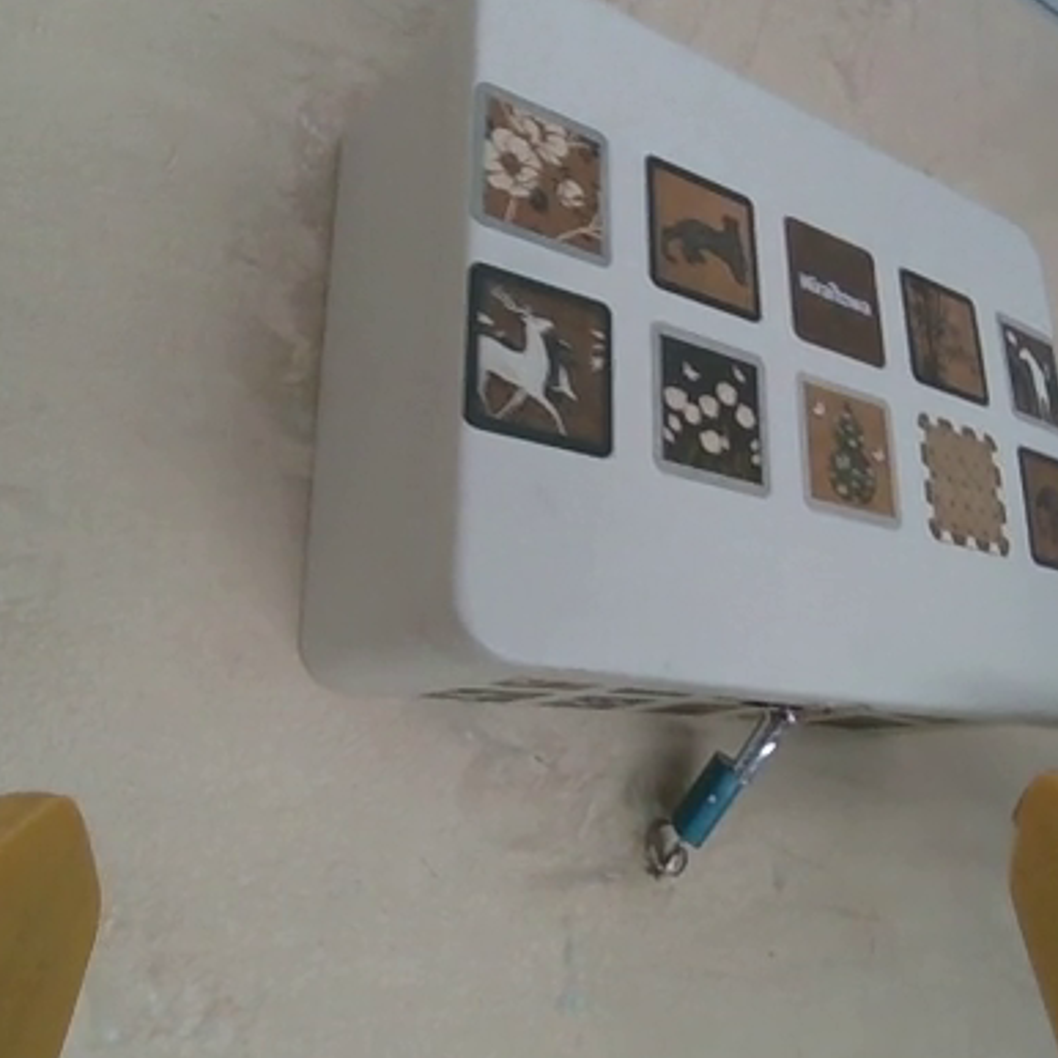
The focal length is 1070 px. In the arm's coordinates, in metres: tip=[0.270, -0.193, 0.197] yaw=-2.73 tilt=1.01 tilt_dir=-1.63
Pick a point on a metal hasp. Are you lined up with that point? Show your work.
Metal hasp: pixel (670, 842)
Spot straight below the gripper: (46, 861)
Error right in the image ≈ 0.176 m
Error up in the image ≈ 0.009 m
Image right, in the arm's axes = (cos(yaw), sin(yaw)) = (cos(-2.73), sin(-2.73)) = (-0.916, -0.400)
Image up, in the arm's axes = (-sin(yaw), cos(yaw)) = (0.400, -0.916)
Move = error right * image right + error up * image up = 0.176 * (-0.916, -0.400) + 0.009 * (0.400, -0.916) = (-0.158, -0.079) m
New position = tip + move = (0.270, -0.193) + (-0.158, -0.079) = (0.112, -0.272) m
Length of the move = sqrt((-0.158)^2 + (-0.079)^2) = 0.177 m
Lined up (within 0.02 m)? 0.177 >= 0.02, so no
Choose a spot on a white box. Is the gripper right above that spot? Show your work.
White box: pixel (530, 530)
Spot straight below the gripper: (46, 861)
Error right in the image ≈ 0.066 m
Error up in the image ≈ 0.065 m
Image right, in the arm's axes = (cos(yaw), sin(yaw)) = (cos(-2.73), sin(-2.73)) = (-0.916, -0.400)
Image up, in the arm's axes = (-sin(yaw), cos(yaw)) = (0.400, -0.916)
Move = error right * image right + error up * image up = 0.066 * (-0.916, -0.400) + 0.065 * (0.400, -0.916) = (-0.034, -0.086) m
New position = tip + move = (0.270, -0.193) + (-0.034, -0.086) = (0.236, -0.279) m
Length of the move = sqrt((-0.034)^2 + (-0.086)^2) = 0.092 m
Lined up (within 0.02 m)? 0.092 >= 0.02, so no
